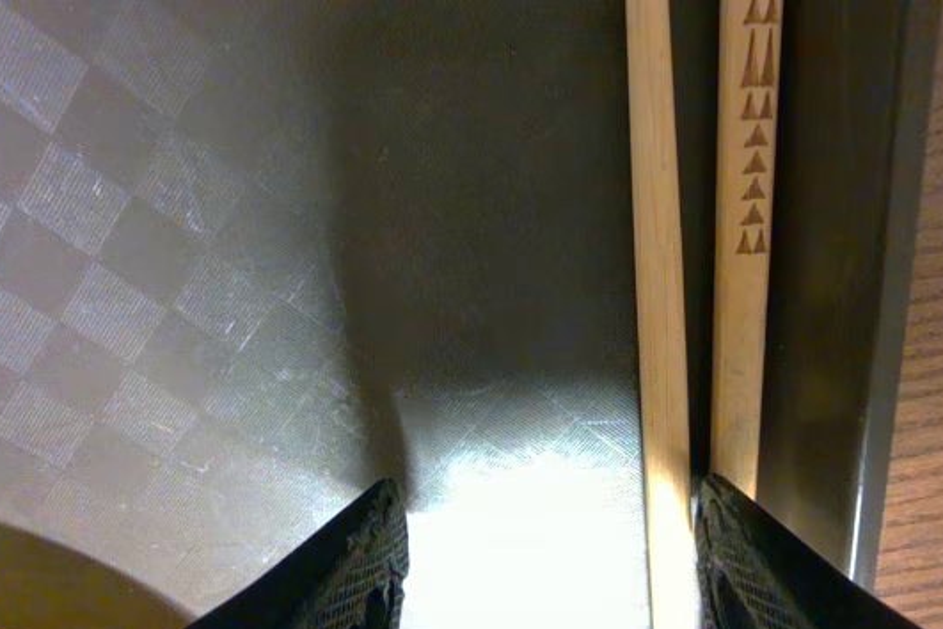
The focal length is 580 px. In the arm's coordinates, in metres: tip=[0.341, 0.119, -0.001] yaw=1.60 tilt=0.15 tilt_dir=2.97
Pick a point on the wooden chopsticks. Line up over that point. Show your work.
Wooden chopsticks: at (663, 251)
Spot straight below the gripper: (537, 498)
Offset right in the image ≈ 0.019 m
Offset up in the image ≈ 0.045 m
Image right, in the arm's axes = (cos(yaw), sin(yaw)) = (cos(1.60), sin(1.60)) = (-0.029, 1.000)
Image up, in the arm's axes = (-sin(yaw), cos(yaw)) = (-1.000, -0.029)
Move = offset right × image right + offset up × image up = 0.019 × (-0.029, 1.000) + 0.045 × (-1.000, -0.029) = (-0.046, 0.018) m
New position = tip + move = (0.341, 0.119) + (-0.046, 0.018) = (0.295, 0.137) m
Distance to move = √((-0.046)² + 0.018²) = 0.049 m
Lined up to begin with (within 0.02 m)? 0.049 ≥ 0.02, so no
